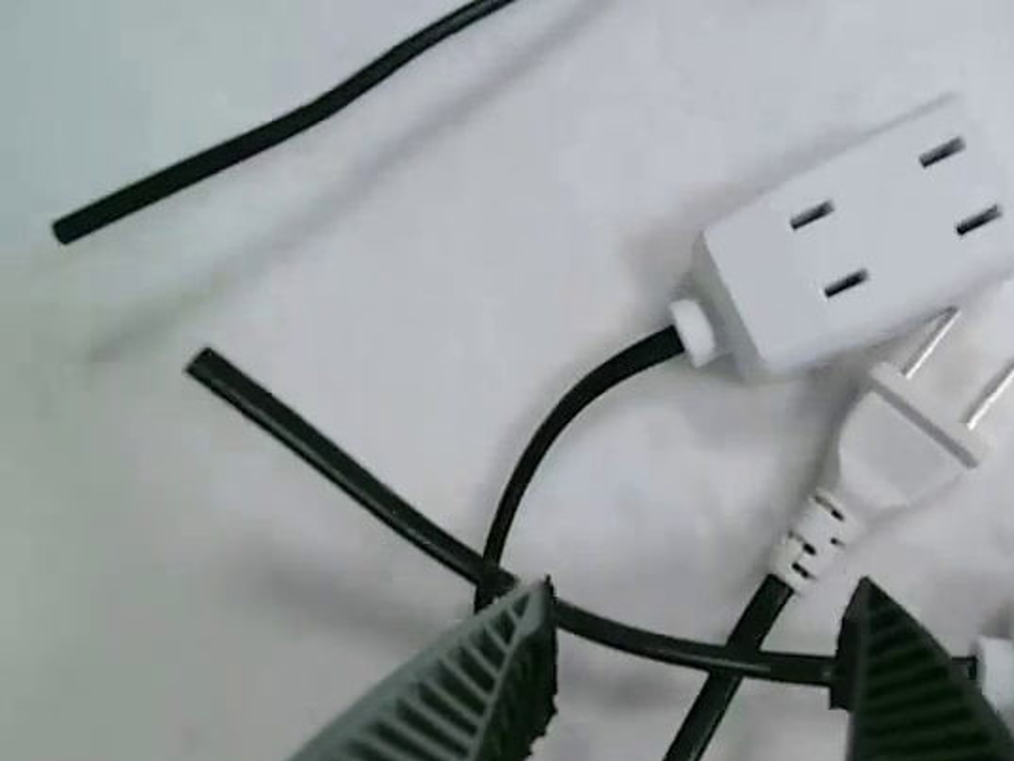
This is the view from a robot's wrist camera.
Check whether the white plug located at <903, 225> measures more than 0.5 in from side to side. Yes
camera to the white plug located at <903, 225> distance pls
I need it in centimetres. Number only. 12
